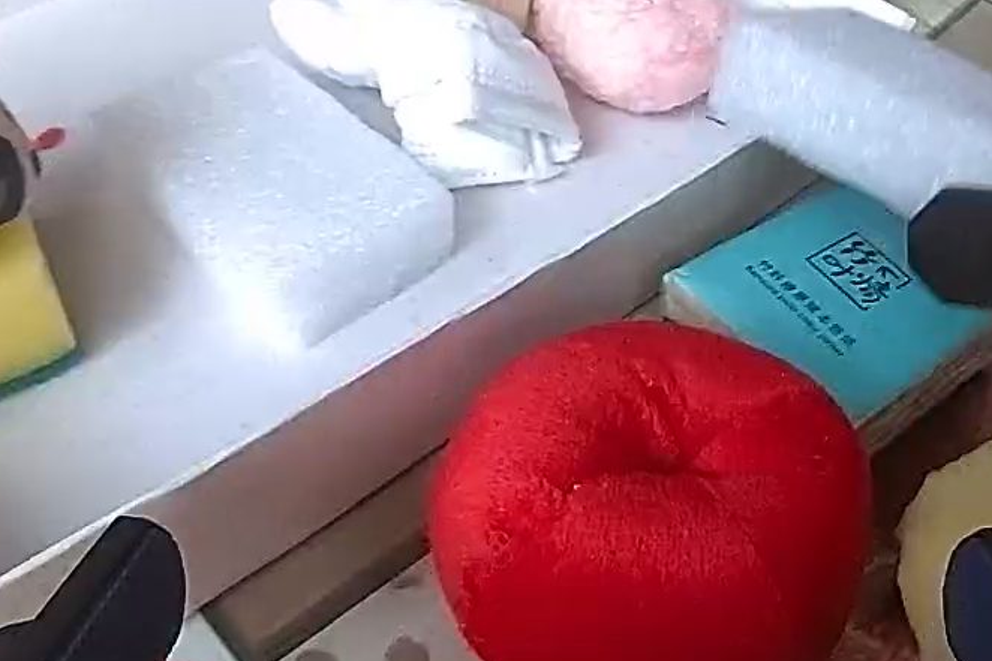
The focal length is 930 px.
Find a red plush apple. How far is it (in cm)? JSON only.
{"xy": [651, 519], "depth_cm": 11.8}
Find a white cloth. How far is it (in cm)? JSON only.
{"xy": [456, 69], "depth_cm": 20.8}
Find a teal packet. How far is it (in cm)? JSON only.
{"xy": [830, 294], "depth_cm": 17.9}
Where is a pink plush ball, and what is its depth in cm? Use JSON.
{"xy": [636, 17], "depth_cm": 23.8}
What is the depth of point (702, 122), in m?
0.27
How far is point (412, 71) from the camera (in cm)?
21.5
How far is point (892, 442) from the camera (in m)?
0.19
